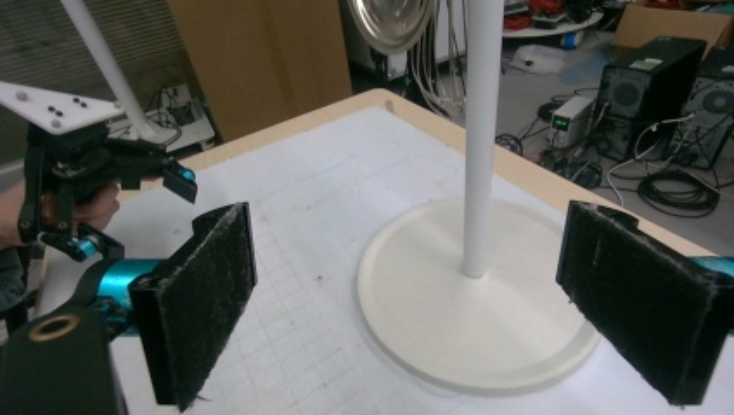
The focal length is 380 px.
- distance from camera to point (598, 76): 2.08 m
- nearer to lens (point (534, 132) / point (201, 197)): point (201, 197)
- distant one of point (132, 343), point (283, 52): point (283, 52)
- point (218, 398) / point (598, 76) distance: 2.43 m
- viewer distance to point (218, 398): 0.28 m
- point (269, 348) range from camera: 0.31 m
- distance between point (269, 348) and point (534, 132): 1.71 m
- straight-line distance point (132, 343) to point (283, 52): 1.72 m
